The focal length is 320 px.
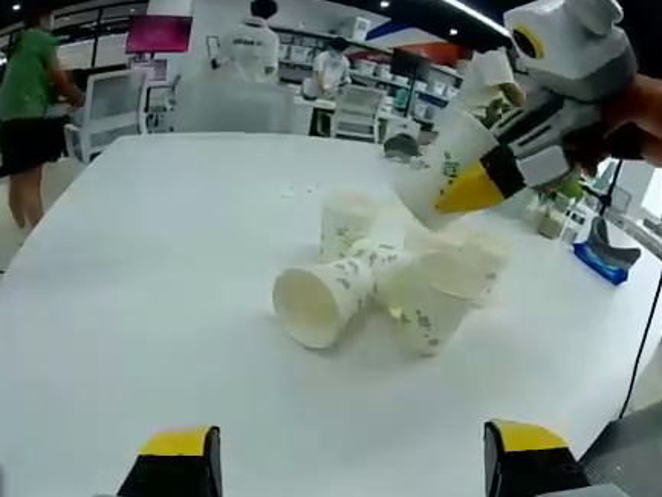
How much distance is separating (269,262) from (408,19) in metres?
4.960

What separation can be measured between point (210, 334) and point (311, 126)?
2910 mm

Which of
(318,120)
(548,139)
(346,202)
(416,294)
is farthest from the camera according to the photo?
(318,120)

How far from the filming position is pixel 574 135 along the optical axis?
149mm

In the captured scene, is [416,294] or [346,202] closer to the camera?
[416,294]

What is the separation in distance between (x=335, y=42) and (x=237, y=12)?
1441mm

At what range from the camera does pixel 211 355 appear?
25.6cm

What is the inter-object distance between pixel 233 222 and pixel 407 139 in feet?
2.591

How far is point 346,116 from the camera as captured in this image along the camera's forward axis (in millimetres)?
2760

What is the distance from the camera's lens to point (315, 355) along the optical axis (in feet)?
0.911

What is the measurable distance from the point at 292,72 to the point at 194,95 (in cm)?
359.7

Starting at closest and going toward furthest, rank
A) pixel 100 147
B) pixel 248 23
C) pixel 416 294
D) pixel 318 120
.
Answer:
pixel 416 294, pixel 100 147, pixel 248 23, pixel 318 120

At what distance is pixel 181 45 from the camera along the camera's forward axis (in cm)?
205.9

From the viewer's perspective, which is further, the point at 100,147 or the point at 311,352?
the point at 100,147

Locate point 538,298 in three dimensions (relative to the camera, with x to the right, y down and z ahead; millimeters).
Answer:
(327, 74, 428)

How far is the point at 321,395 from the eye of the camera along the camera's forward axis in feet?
0.790

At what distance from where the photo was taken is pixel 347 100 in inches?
105.64

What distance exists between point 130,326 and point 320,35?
15.521 ft

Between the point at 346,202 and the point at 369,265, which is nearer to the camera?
the point at 369,265

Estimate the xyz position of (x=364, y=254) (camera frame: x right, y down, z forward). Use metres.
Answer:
(0.036, 0.006, 0.344)

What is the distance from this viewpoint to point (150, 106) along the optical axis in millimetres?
2371

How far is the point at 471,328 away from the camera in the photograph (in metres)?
0.344

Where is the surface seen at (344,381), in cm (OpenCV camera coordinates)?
(1.1, 11.2, 25.7)
